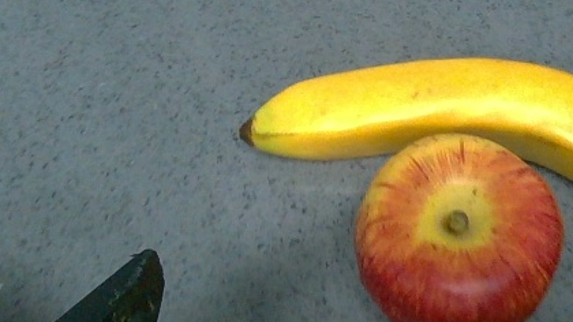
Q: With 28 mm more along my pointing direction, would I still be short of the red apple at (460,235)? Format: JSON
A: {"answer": true}
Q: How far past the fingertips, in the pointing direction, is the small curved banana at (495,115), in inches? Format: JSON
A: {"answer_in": 4.6}
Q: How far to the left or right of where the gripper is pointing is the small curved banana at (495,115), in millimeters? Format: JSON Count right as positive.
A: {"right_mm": 57}
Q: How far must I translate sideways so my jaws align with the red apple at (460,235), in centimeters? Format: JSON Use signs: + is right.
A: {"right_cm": 3.0}
